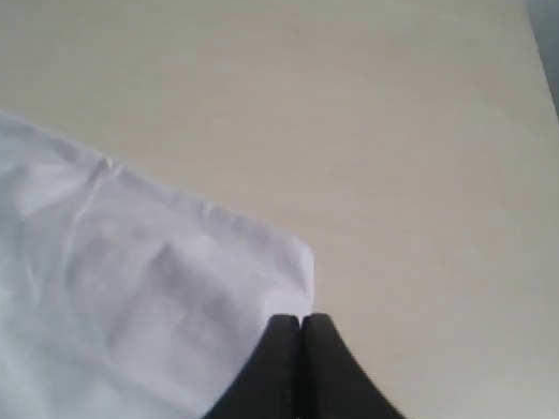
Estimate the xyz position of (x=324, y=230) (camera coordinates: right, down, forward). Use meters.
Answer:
(0.027, 0.013, 0.320)

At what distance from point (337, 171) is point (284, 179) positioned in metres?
0.038

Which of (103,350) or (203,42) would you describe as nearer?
(103,350)

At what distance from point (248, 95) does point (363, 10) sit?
0.144 m

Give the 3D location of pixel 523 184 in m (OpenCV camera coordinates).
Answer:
(0.183, -0.019, 0.394)

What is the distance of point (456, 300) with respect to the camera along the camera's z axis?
32.9 cm

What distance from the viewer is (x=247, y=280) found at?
0.289 m

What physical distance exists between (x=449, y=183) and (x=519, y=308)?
0.095 meters

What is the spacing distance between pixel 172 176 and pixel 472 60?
281mm

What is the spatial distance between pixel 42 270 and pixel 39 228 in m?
0.022

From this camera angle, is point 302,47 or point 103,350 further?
point 302,47

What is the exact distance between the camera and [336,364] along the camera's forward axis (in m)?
0.092

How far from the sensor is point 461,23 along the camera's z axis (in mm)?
456

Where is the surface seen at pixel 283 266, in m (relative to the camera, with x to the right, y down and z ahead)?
(0.002, 0.032, 0.300)

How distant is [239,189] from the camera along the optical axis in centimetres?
31.4

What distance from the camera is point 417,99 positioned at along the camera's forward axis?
398 millimetres

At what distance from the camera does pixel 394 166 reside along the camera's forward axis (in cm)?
36.1

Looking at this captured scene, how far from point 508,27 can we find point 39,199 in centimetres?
41.7

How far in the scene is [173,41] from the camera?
1.142ft

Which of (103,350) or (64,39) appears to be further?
(64,39)

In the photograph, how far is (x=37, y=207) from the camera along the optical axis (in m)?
0.271
